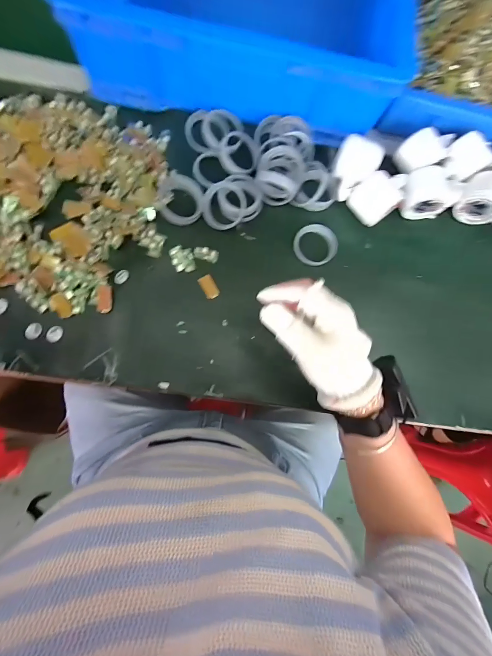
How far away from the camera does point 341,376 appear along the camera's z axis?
0.277 metres

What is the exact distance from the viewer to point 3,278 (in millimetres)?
360

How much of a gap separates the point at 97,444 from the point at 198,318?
0.303 metres

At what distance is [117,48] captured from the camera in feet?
1.198

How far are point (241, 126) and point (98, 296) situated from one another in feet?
1.074

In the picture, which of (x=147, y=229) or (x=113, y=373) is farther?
(x=147, y=229)

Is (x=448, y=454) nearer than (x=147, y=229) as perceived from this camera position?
No

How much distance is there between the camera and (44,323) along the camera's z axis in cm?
36.5

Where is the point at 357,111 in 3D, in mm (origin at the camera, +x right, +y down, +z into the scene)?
(153, -297, 398)

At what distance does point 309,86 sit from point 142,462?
52.3 cm

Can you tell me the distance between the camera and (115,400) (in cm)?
50.6

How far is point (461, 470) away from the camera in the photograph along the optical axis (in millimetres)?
815

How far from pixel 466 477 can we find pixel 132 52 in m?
1.160

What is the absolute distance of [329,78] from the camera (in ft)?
1.239

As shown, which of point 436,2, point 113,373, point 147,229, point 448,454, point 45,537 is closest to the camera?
point 45,537

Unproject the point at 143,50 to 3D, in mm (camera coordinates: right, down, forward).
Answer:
(-132, -359, 375)

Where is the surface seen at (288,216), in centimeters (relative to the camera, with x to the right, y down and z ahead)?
(6.3, -16.6, 43.1)

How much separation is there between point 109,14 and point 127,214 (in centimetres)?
22.4

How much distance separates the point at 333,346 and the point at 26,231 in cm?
40.4

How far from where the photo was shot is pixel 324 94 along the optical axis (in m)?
0.393

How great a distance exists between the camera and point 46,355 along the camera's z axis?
35.5 centimetres

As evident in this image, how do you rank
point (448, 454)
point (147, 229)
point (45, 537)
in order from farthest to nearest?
point (448, 454), point (147, 229), point (45, 537)

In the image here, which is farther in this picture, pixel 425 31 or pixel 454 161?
pixel 425 31
